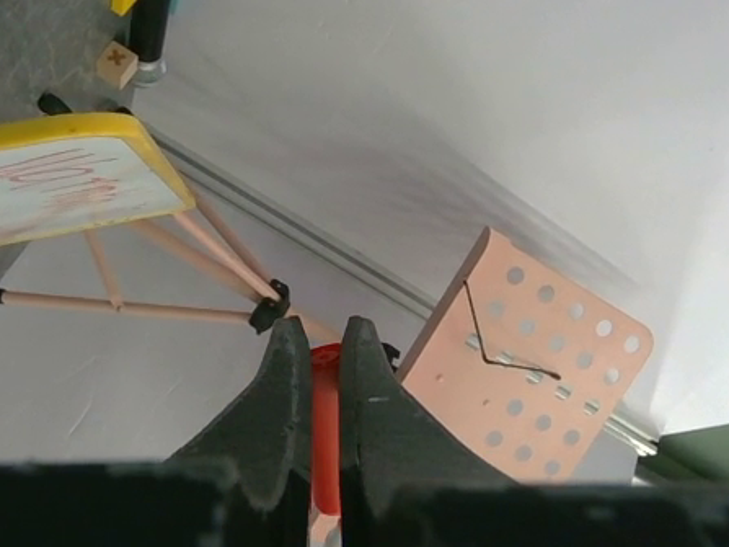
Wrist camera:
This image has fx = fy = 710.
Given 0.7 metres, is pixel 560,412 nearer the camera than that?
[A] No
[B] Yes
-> A
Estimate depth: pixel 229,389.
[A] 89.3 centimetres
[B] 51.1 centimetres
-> A
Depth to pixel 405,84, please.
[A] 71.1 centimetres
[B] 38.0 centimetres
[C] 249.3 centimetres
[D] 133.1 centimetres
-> A
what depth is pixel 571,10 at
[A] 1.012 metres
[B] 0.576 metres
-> B
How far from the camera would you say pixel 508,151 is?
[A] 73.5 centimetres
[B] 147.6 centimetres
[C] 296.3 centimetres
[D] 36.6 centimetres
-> A
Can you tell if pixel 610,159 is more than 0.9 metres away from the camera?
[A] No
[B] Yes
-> A
